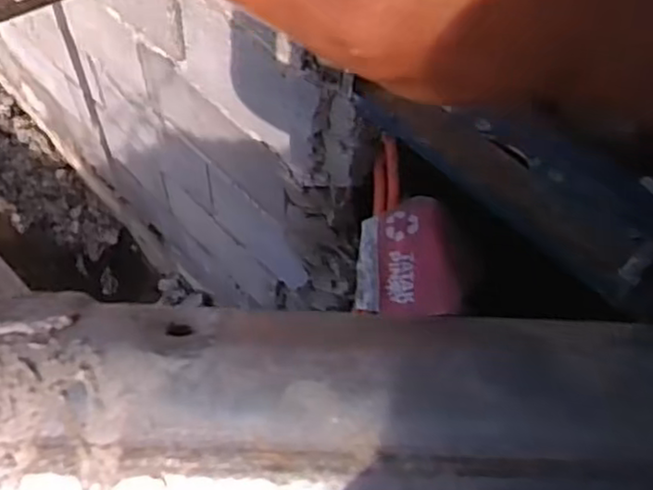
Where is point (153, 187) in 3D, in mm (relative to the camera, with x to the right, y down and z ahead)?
(-427, -142, 1695)

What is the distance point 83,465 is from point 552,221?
2.155ft

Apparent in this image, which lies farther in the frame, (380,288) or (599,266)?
(380,288)

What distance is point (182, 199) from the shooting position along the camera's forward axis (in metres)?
1.57

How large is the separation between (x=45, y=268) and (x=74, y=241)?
0.589 ft

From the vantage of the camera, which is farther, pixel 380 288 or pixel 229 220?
pixel 229 220

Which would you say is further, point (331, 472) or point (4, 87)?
point (4, 87)

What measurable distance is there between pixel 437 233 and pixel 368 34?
860mm

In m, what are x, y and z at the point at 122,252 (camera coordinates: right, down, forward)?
(-0.652, 0.023, 2.210)

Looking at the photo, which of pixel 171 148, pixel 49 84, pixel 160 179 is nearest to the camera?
pixel 171 148

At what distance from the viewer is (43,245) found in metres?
2.22

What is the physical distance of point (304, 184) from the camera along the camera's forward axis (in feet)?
3.56

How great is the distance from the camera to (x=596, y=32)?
0.15 meters

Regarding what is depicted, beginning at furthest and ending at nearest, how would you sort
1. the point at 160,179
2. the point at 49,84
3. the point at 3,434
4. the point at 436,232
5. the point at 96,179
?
1. the point at 96,179
2. the point at 49,84
3. the point at 160,179
4. the point at 436,232
5. the point at 3,434

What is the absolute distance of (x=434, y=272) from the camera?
0.97 m

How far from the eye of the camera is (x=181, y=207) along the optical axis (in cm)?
161.5

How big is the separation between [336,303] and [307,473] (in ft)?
4.22

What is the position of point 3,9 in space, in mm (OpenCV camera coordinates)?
(-80, -58, 169)

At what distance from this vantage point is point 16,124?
2.26m

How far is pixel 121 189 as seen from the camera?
1.94 m

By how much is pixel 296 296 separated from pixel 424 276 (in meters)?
0.50

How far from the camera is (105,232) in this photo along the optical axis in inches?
84.86
